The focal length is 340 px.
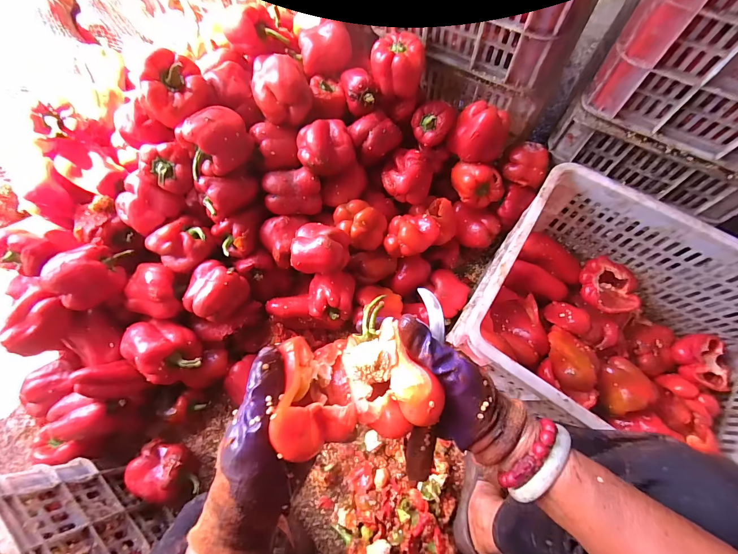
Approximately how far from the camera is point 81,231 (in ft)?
1.973

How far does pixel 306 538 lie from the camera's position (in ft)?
2.043

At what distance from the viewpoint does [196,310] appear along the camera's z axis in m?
0.597

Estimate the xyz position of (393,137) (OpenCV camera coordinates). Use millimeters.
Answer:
(47, -269, 659)

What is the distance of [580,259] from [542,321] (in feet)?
0.515

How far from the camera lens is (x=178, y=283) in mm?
618

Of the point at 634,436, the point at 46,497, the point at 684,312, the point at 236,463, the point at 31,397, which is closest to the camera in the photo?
the point at 236,463

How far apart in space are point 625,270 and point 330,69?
26.67 inches

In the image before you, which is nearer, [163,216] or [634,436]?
[634,436]

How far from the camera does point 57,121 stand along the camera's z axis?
1.872 ft

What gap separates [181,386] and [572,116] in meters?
0.880

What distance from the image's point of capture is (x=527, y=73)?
22.54 inches

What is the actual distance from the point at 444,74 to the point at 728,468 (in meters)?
0.695

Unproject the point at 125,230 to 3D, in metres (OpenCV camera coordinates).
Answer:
(-0.445, -0.085, 0.624)

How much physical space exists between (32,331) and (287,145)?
0.516 meters

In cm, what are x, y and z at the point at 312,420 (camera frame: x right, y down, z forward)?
(-4.5, 11.2, 26.8)

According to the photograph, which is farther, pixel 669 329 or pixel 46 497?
pixel 669 329

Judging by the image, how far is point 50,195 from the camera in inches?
23.18

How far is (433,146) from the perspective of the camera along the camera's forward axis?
69.7cm

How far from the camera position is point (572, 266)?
66.6 centimetres

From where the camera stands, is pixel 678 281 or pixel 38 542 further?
pixel 678 281

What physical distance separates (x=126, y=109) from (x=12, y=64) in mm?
332

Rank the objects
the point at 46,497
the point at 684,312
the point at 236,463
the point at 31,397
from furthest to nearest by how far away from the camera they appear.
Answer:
the point at 684,312, the point at 31,397, the point at 46,497, the point at 236,463
